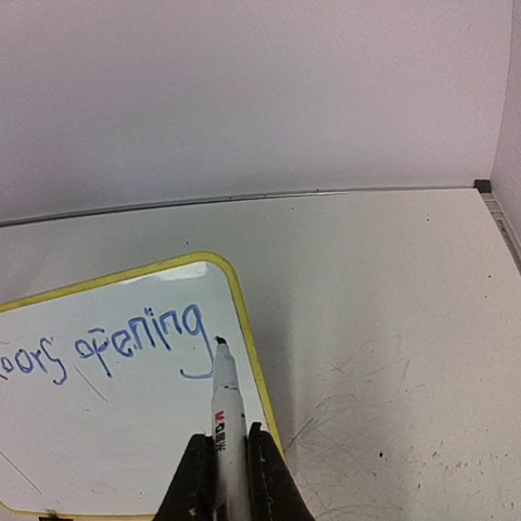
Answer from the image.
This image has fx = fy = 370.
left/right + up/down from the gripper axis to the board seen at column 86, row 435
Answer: 11.3 centimeters to the left, 14.5 centimeters down.
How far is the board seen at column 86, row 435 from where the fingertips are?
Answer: About 21.3 centimeters.
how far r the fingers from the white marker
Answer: About 1.4 centimeters.
